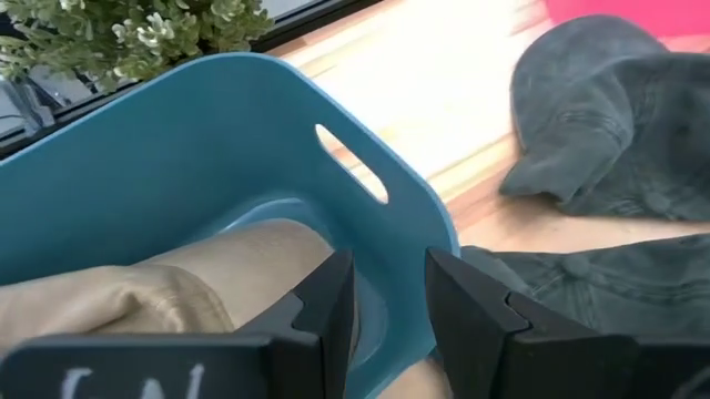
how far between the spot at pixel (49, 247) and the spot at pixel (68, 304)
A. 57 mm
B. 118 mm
A.

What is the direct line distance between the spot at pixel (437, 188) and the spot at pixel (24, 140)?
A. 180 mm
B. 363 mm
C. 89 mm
B.

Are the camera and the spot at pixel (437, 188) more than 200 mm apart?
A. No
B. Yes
B.

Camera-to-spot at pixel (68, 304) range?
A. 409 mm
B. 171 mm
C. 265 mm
B.

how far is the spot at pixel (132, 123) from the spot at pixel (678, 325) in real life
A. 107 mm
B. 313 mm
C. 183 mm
B.

